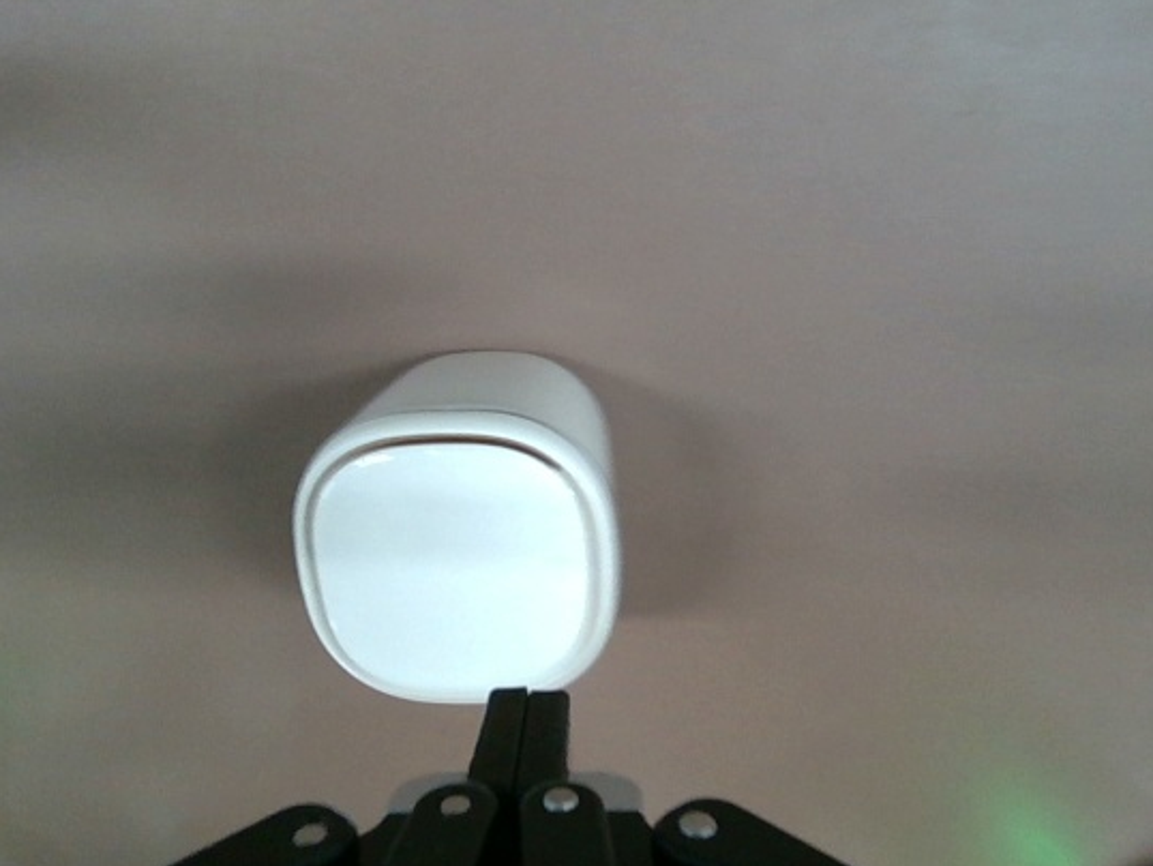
Operator: Could you tell me whether the lid at (x=453, y=584) would fit into a gap 0.09 m wide?
Robot: No.
Operator: Give the depth of the lid at (x=453, y=584) relative to the camera.
Robot: ~0.336 m.
